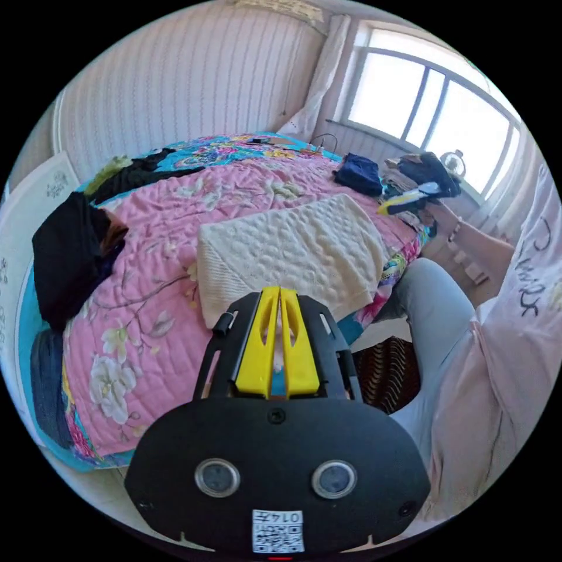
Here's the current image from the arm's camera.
Operator: How far does the camera sit from pixel <413, 400>?
Robot: about 0.251 metres
Operator: Locate a pink floral quilt with one point.
Robot: <152, 293>
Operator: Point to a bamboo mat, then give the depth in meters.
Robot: This image doesn't seem to have a bamboo mat in it.
